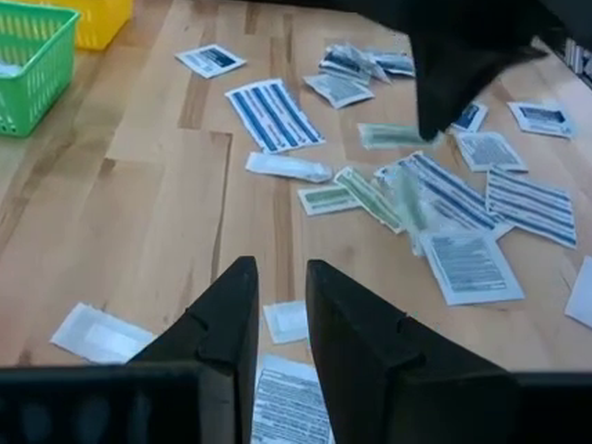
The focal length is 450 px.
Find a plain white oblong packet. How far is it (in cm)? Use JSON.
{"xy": [263, 162], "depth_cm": 32.4}
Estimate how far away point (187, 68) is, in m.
0.414
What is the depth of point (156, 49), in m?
0.439
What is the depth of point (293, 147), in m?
0.341
